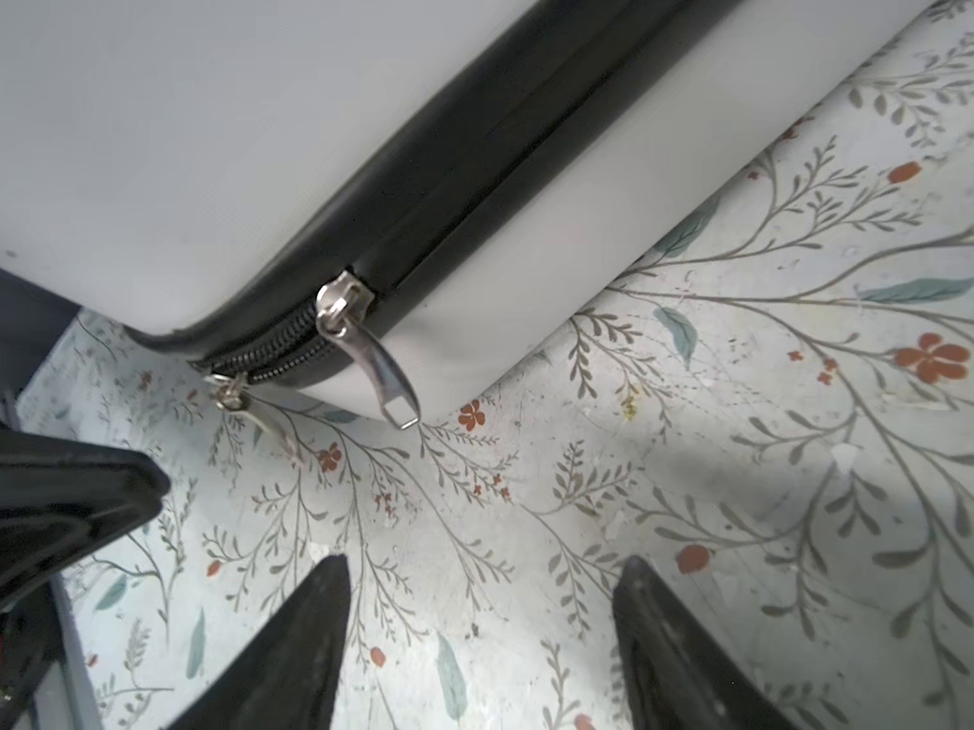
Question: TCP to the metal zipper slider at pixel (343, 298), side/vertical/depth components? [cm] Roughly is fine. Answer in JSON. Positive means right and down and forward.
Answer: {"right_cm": -3, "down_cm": -5, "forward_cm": 4}

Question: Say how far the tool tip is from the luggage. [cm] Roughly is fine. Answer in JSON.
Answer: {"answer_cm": 9}

